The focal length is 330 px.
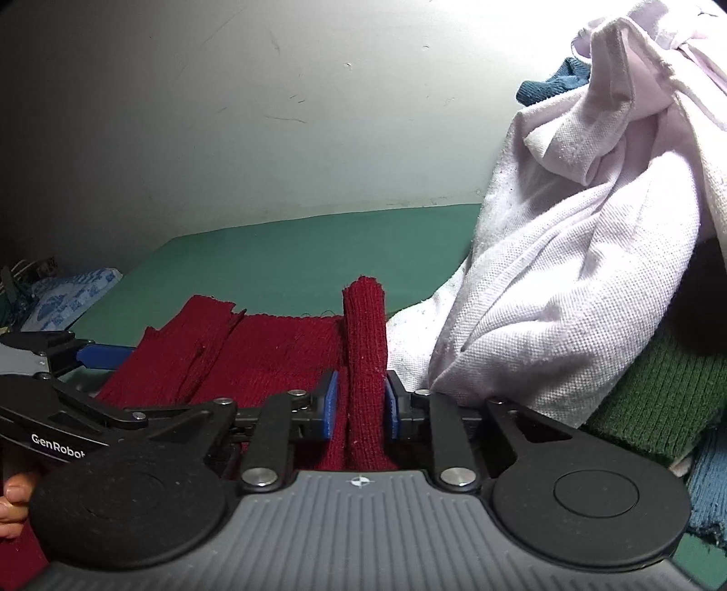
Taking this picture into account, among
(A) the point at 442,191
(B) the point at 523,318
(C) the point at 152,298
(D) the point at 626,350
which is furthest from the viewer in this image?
(A) the point at 442,191

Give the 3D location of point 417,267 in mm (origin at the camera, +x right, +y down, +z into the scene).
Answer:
(47, -24, 273)

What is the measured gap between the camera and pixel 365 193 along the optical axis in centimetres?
40.2

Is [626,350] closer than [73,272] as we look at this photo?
Yes

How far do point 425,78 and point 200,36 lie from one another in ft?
0.98

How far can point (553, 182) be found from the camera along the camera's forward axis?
0.14m

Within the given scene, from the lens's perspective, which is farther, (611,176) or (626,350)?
(611,176)

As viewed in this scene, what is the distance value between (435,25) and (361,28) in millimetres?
81

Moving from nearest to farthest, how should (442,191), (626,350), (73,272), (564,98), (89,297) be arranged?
(626,350)
(564,98)
(442,191)
(89,297)
(73,272)

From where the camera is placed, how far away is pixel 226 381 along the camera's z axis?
0.17 metres

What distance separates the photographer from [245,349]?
205 mm

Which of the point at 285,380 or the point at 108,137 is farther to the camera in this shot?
the point at 108,137

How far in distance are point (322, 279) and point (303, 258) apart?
0.05 m

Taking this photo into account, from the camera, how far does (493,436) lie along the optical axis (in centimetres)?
7.3

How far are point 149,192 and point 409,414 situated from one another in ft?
1.86

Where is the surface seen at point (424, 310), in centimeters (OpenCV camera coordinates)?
(3.9, 0.8, 20.1)

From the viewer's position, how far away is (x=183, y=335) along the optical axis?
0.707 feet

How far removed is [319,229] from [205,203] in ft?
0.70

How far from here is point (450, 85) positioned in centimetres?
30.1

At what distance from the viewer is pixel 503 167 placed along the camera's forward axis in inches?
8.45

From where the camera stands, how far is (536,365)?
93 millimetres

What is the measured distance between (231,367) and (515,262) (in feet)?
0.53

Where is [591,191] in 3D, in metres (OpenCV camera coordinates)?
(0.097, -0.044, 0.112)
